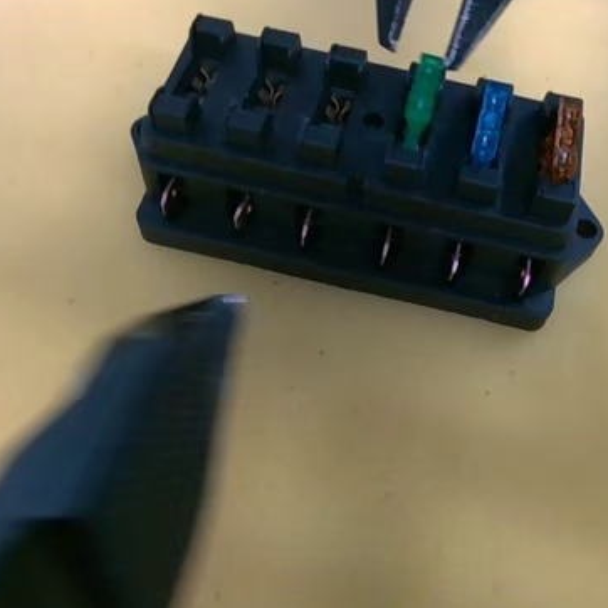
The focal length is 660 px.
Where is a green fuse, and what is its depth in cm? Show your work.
Position in the image: (427, 79)
Endpoints: (406, 148), (435, 55)
Size in the image = √((435 - 406)² + (148 - 55)²) = 97 px
True size ≈ 2.0 cm
Distance = focal length × true size / size in the image = 660 × 2.0 / 97 = 13.6 cm
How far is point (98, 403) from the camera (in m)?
0.07
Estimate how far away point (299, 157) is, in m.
0.13
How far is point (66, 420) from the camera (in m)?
0.07
